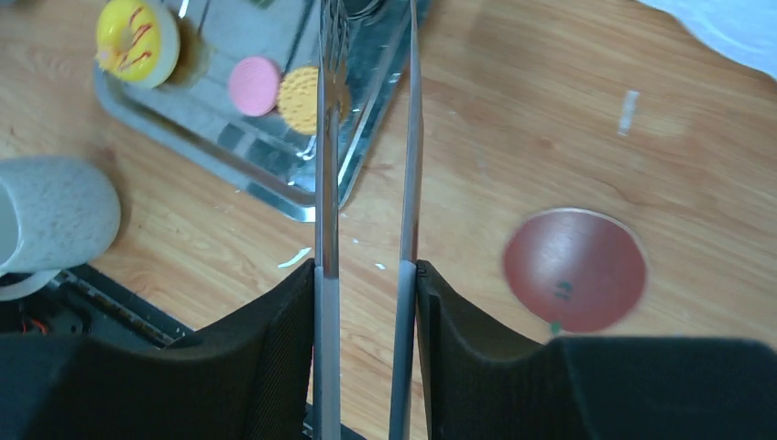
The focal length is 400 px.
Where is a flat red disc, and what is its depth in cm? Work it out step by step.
Location: (574, 271)
Edges: (513, 233), (638, 301)
Span in the image = √((638 - 513)² + (301 - 233)²) = 142 px
Real span ≈ 8.7 cm
Distance from the camera = focal length × real span / span in the image = 400 × 8.7 / 142 = 24.5 cm
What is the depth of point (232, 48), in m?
0.31
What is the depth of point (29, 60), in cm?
37.8
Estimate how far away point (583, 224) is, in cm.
24.9
